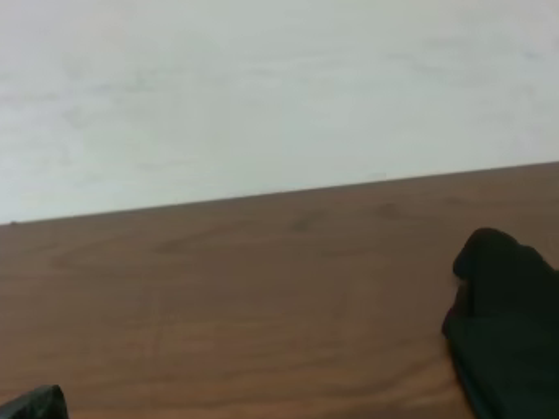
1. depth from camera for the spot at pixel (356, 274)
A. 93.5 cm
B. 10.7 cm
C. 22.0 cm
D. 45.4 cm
D
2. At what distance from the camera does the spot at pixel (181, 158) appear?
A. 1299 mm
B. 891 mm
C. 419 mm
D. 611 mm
D
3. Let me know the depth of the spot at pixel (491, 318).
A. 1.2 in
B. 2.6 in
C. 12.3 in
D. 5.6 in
C
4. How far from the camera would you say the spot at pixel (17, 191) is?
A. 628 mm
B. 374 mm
A
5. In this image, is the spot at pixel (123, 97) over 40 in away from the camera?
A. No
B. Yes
A
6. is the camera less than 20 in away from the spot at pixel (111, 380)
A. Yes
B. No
A
